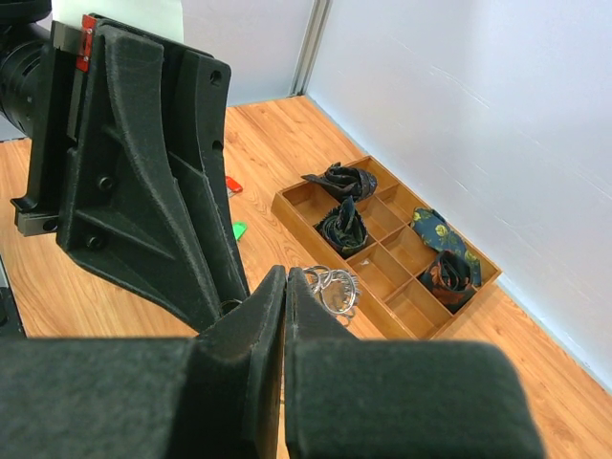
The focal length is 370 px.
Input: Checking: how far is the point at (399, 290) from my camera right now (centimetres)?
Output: ~59.7 cm
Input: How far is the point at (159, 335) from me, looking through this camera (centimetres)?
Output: ~48.4 cm
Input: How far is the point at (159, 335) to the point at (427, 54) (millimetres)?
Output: ~679 mm
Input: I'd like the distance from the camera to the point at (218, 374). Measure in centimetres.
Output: ~4.3 cm
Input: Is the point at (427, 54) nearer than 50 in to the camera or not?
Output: yes
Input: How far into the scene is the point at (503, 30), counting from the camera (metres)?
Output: ~0.602 m
